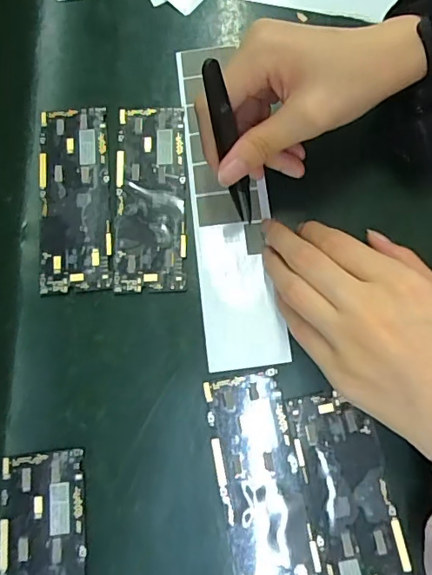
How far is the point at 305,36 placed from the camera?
0.237 m

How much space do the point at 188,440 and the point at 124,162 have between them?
17.6cm

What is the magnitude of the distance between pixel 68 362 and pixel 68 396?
0.019 m

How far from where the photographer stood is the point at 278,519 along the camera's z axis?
0.938ft

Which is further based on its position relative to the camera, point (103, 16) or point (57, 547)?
point (103, 16)

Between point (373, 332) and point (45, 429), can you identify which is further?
point (45, 429)

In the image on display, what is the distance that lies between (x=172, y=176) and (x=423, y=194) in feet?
0.537

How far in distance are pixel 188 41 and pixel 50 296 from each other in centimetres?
19.9

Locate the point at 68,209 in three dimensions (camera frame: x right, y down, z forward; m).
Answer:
(-0.095, -0.051, 0.317)

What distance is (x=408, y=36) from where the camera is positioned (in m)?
0.242

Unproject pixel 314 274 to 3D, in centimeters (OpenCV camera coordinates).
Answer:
(5.1, -0.7, 25.9)

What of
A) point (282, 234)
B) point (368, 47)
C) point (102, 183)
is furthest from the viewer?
point (102, 183)

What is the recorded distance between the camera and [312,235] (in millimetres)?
279

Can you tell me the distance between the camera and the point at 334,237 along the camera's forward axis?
10.54 inches

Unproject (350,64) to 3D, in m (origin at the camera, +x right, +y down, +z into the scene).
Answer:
(0.067, -0.111, 0.233)

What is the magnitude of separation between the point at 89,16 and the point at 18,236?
170mm

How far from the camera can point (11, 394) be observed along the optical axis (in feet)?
0.997

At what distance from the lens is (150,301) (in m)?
0.307

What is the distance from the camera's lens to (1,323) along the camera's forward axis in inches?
12.18

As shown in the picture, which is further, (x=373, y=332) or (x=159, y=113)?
(x=159, y=113)

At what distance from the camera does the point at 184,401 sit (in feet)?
0.981

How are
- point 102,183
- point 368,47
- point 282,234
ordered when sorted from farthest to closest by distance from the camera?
point 102,183 → point 282,234 → point 368,47

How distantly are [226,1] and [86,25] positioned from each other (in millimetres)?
103
